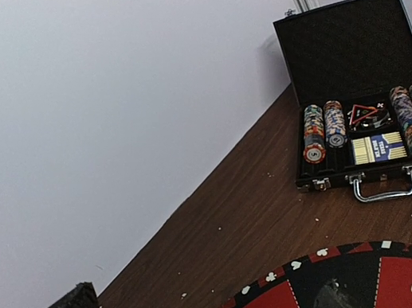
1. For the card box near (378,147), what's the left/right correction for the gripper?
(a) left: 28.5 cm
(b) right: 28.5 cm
b
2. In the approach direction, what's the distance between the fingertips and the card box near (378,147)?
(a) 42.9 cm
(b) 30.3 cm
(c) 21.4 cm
b
